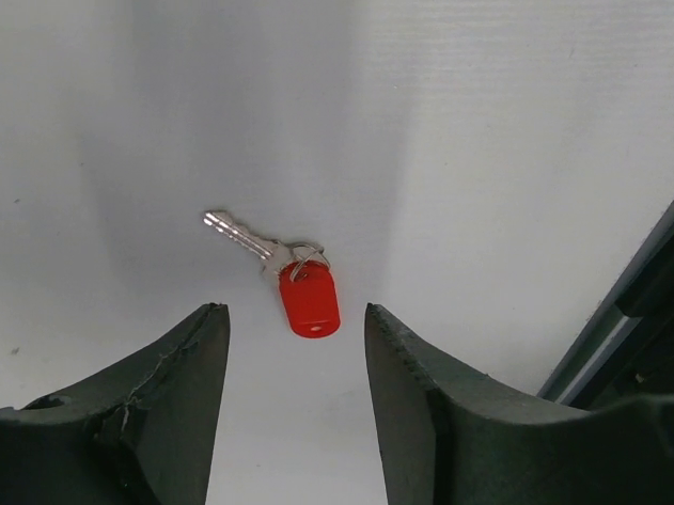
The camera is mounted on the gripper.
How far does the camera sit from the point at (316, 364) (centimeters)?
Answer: 23.9
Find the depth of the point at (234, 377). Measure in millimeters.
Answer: 238
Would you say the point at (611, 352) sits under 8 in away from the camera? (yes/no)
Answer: No
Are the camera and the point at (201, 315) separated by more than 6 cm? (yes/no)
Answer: Yes
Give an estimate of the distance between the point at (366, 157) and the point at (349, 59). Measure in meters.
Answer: 0.033
